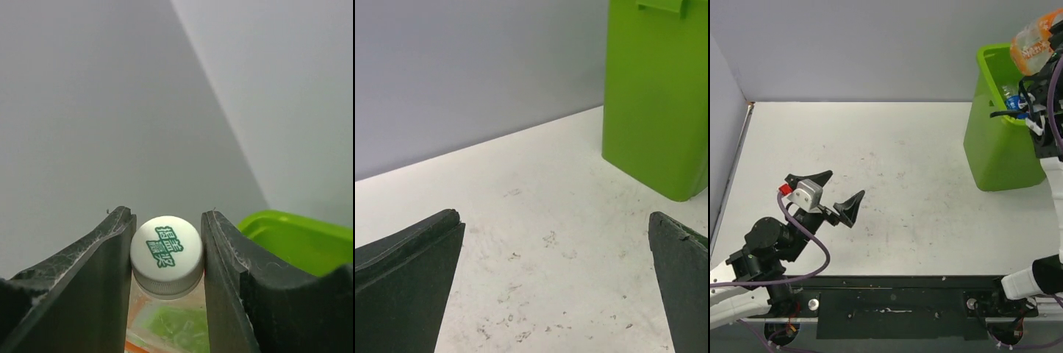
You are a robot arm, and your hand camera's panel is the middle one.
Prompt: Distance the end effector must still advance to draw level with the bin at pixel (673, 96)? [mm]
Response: 360 millimeters

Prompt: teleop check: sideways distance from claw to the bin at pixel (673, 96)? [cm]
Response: 18.1 centimeters to the right

